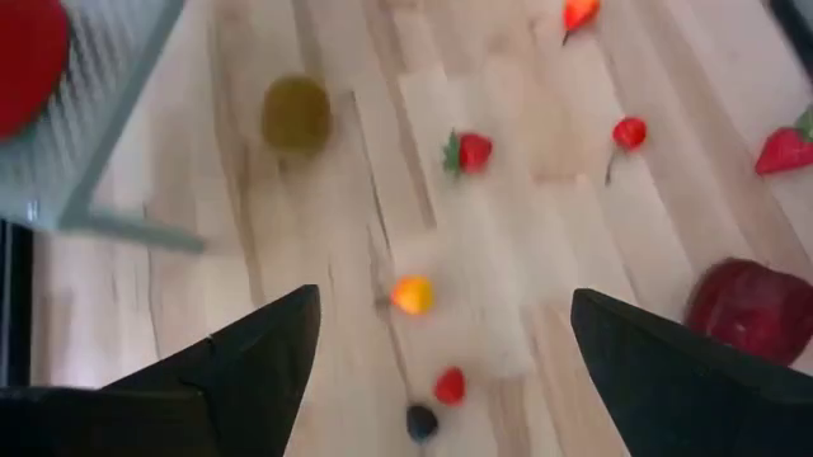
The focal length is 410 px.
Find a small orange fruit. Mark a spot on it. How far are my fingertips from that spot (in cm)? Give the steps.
Where the fingertips would meet: at (448, 304), depth ≈ 11.0 cm
Small orange fruit: at (413, 297), depth ≈ 31.1 cm
Forward = object depth - fingertip depth = 31.1 - 11.0 = 20.1 cm
Right of the fingertips ≈ -0.8 cm
Down from the fingertips ≈ 3.0 cm
Distance = √(forward² + right² + down²) = √(20.1² + (-0.8)² + 3.0²) = 20.3 cm
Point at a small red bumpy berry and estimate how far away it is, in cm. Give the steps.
Pixel: (450, 386)
Opposite edges: (450, 368), (450, 404)
Apparent size = 404 - 368 = 36 px
Actual size ≈ 2.5 cm
Depth = focal length × actual size / apparent size = 410 × 2.5 / 36 = 28.5 cm
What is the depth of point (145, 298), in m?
0.378
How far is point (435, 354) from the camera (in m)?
0.323
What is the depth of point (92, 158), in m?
0.258
